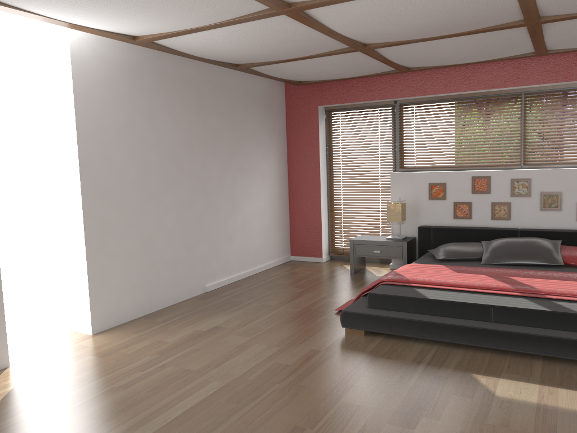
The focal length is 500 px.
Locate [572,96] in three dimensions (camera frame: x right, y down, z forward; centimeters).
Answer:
(305, -128, 535)

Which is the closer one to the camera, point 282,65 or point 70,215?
point 70,215

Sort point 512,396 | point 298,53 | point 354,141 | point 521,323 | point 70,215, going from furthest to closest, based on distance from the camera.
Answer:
1. point 354,141
2. point 298,53
3. point 70,215
4. point 521,323
5. point 512,396

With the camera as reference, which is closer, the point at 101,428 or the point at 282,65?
the point at 101,428

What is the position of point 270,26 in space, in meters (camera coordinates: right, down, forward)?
(-0.13, -1.40, 3.68)

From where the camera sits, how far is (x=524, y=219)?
546cm

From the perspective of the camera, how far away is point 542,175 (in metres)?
5.33

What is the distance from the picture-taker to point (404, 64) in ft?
17.6

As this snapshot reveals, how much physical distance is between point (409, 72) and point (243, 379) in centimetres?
431

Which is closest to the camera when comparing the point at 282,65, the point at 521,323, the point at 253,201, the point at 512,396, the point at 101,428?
the point at 101,428

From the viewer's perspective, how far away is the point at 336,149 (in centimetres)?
682

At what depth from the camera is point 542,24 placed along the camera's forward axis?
399 cm

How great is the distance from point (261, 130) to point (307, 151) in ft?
2.51

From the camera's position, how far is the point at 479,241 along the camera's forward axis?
5532mm

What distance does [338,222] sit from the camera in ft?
22.5

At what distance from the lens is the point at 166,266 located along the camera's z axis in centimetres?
489

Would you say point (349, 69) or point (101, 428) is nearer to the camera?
point (101, 428)

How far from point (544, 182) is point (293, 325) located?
318 cm

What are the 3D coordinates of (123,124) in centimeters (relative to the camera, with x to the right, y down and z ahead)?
(-145, -81, 438)

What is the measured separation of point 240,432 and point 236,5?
8.30ft

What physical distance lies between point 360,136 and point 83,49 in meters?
3.66

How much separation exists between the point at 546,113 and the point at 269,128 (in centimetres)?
325

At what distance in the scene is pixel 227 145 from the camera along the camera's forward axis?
18.7ft
